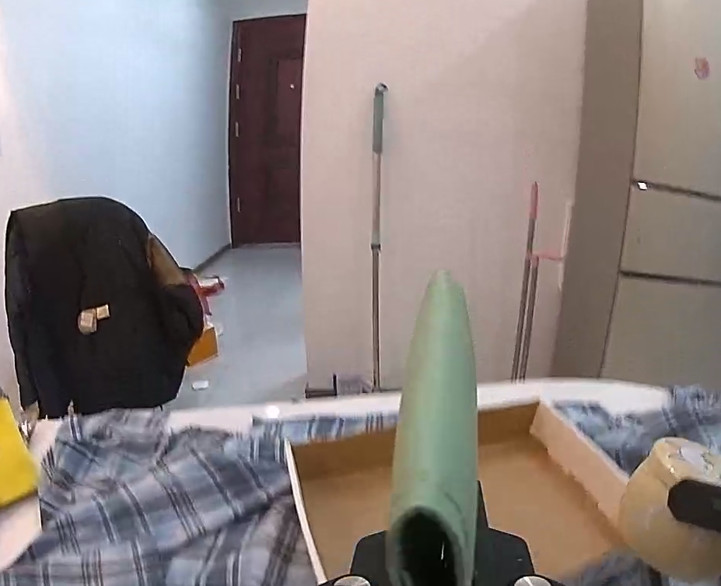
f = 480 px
Depth of the point at (375,517) from the viewer? 1.1 feet
The point at (567,314) — depth? 5.2 feet
Please report the distance between the lens and the point at (98,303). 4.1 feet
Next, the distance between the point at (630,205) and the point at (358,50). 3.3 feet
Which one is more distant from the lens: the point at (630,205) or the point at (358,50)? the point at (358,50)
What's the z-distance of the point at (284,115) from the camera? 13.2 feet
